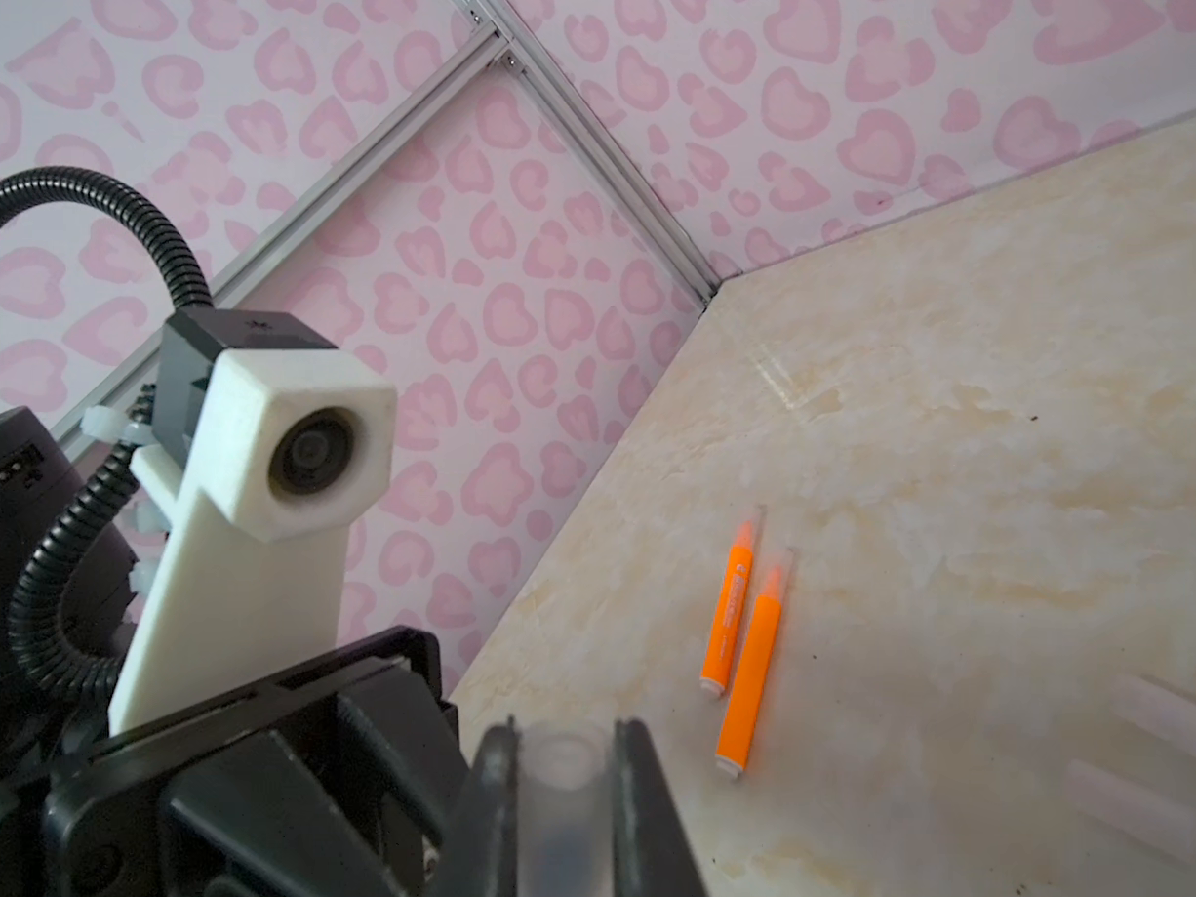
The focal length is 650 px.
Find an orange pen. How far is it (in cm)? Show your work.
Location: (748, 691)
Opposite edges: (727, 774), (777, 563)
Apparent size = √((777 − 727)² + (774 − 563)²) = 217 px
True size ≈ 12.2 cm
Depth = focal length × true size ÷ apparent size = 650 × 12.2 ÷ 217 = 36.5 cm
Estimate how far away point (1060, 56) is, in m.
0.48
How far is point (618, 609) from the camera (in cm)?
52.2
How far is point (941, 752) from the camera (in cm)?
28.3
